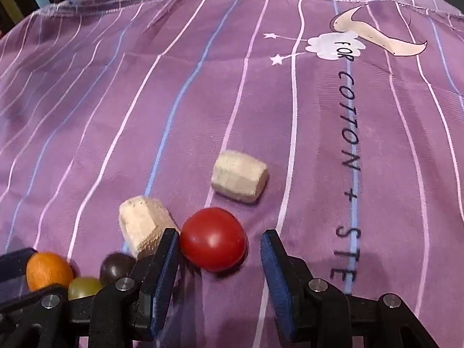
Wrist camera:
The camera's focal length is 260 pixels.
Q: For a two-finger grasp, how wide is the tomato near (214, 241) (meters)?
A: 0.03
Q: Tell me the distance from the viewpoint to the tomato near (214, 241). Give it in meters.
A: 0.11
